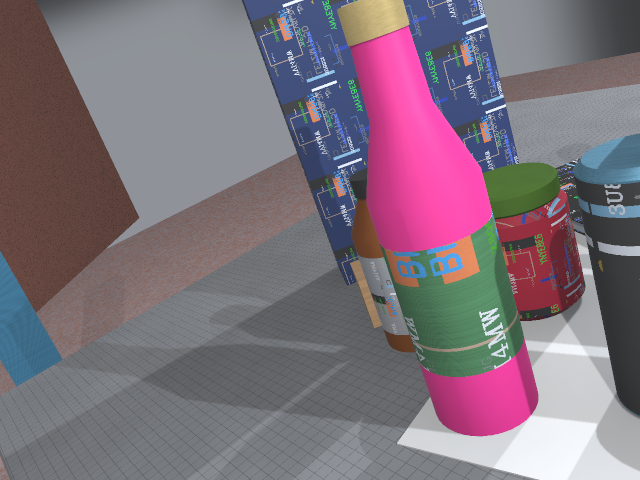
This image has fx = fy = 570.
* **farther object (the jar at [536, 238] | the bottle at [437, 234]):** The jar.
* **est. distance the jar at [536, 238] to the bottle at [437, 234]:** 0.126 metres.
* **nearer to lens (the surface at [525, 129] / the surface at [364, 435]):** The surface at [364, 435].
